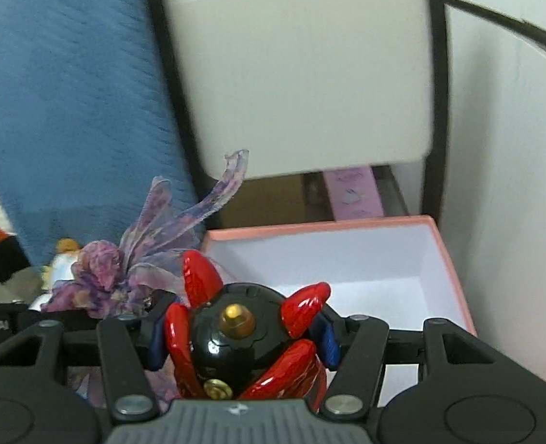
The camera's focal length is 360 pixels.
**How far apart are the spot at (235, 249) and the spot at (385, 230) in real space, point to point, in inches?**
About 7.3 in

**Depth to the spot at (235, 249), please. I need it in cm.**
About 44.5 cm

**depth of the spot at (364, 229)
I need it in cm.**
About 42.1 cm

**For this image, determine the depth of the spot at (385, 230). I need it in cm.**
About 42.0 cm

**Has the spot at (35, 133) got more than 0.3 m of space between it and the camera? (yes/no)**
Yes

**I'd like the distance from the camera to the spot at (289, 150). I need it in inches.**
About 16.0 in

